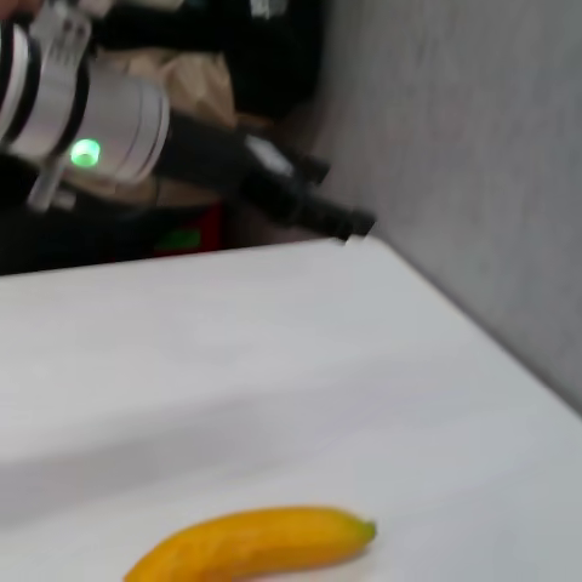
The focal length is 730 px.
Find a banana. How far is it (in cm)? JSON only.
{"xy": [255, 543], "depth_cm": 46.5}
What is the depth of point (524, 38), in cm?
71.9
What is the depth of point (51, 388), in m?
0.588
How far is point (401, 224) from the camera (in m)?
0.945
